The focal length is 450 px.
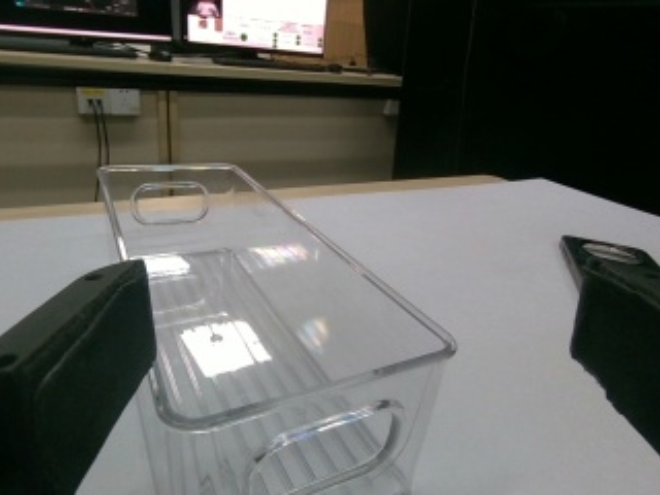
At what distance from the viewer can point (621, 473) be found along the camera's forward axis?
0.679 ft

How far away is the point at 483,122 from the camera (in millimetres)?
1631

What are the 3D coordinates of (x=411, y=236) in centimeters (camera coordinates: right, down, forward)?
(8.2, -1.2, 45.6)

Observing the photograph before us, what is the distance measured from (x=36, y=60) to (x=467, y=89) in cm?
129.0

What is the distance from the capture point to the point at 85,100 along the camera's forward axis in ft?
4.202

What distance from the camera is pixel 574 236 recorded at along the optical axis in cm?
50.1

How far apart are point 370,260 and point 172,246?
0.545 feet

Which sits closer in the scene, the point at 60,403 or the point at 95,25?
the point at 60,403

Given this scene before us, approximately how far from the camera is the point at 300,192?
0.612 meters

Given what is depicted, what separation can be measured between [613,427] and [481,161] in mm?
1592

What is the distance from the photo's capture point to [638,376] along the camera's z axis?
7.6cm

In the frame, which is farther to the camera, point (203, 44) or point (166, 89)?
point (203, 44)

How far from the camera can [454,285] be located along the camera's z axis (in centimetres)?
36.4

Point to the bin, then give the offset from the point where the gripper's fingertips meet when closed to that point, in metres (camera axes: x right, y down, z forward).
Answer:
(260,333), offset (-0.050, 0.046, 0.164)

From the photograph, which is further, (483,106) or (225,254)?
(483,106)

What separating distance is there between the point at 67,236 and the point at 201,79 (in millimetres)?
1037

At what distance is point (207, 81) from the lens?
129.5 cm

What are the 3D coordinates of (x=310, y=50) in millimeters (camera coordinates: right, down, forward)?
(-88, -875, 1977)
